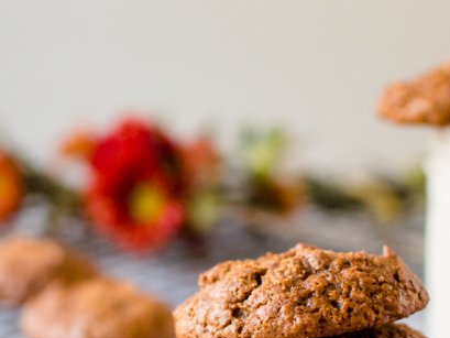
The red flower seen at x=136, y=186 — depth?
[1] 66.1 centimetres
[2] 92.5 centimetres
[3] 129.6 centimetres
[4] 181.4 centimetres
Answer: 1
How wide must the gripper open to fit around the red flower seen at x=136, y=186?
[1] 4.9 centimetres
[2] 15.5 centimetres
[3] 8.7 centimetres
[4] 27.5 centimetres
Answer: 1
